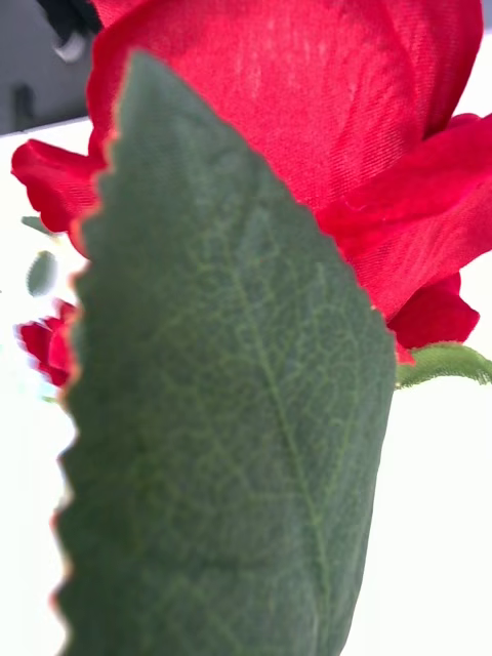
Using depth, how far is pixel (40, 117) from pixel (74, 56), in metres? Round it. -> Straight line: 0.26 metres.
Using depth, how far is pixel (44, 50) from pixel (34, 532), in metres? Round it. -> Straight line: 1.79 metres.
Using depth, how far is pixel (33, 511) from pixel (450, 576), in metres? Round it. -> Straight line: 0.31 metres.
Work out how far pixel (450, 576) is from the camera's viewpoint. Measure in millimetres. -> Close to 237 millimetres.
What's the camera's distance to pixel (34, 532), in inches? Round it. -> It's roughly 13 inches from the lens.
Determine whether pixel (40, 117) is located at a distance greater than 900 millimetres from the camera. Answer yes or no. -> Yes.
